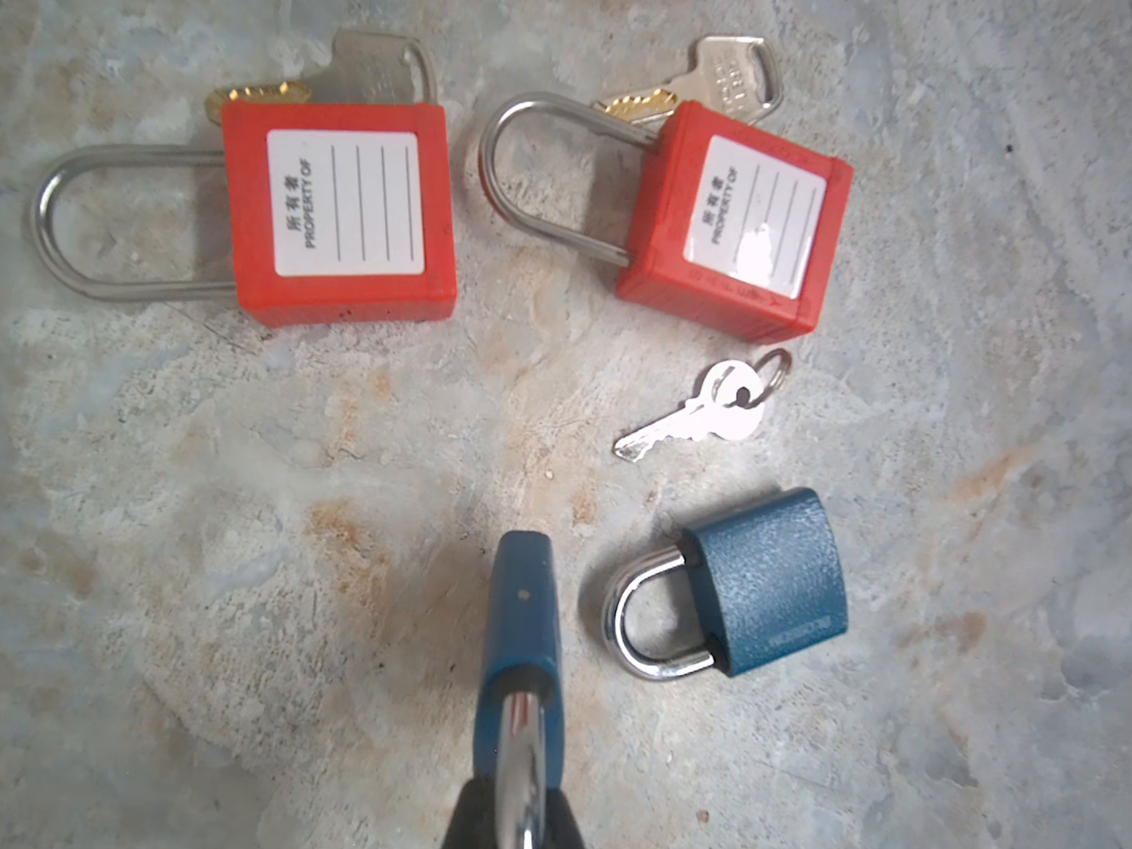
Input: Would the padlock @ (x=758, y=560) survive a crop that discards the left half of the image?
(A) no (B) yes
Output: (B) yes
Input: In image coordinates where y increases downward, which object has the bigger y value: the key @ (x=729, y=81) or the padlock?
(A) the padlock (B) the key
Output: (A) the padlock
